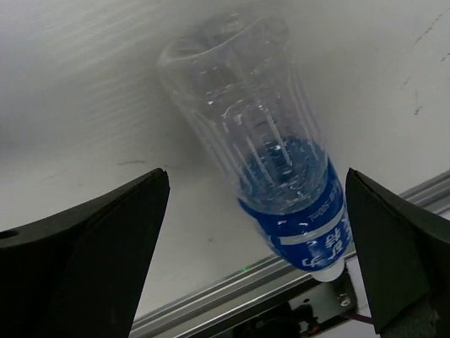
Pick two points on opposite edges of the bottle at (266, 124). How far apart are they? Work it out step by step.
True size ≈ 16.0 cm
Edge pixels: (206, 22), (342, 254)
Size in pixels = √((342 − 206)² + (254 − 22)²) = 269 px
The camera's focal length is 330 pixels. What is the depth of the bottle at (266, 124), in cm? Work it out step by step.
Depth = focal length × true size / size in pixels = 330 × 16.0 / 269 = 19.6 cm
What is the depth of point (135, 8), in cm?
16.2
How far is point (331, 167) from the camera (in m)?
0.203
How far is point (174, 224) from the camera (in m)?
0.240
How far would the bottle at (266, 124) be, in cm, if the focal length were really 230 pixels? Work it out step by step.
Depth = focal length × true size / size in pixels = 230 × 16.0 / 269 = 13.7 cm
